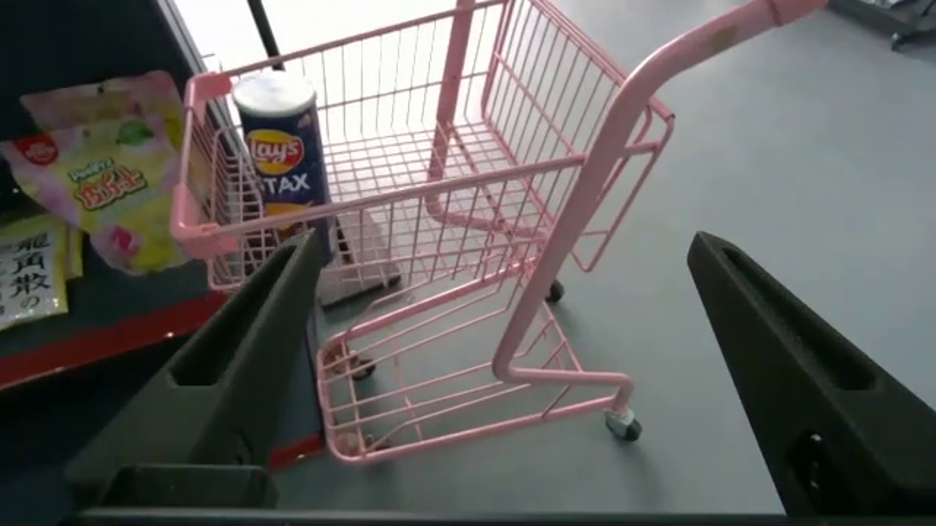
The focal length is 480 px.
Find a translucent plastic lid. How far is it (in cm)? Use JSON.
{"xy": [274, 94], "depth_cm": 39.5}
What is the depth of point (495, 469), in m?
1.021
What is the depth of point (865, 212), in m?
1.481
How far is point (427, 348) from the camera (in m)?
1.182
